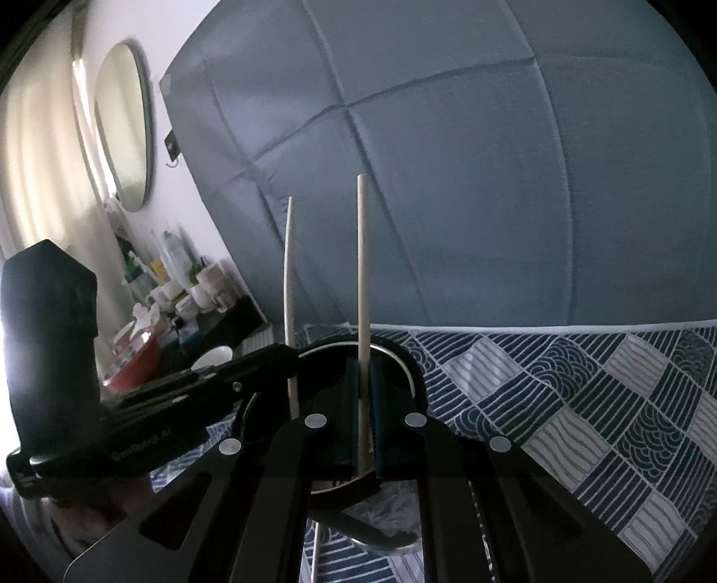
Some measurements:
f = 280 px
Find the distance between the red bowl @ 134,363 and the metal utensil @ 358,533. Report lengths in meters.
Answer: 0.490
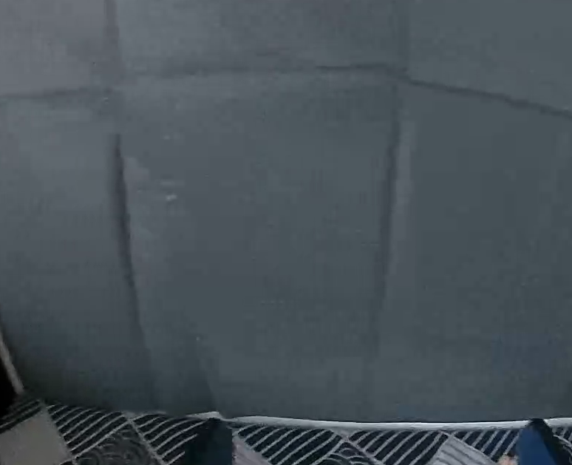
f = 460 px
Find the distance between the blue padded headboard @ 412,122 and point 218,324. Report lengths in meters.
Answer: 0.220
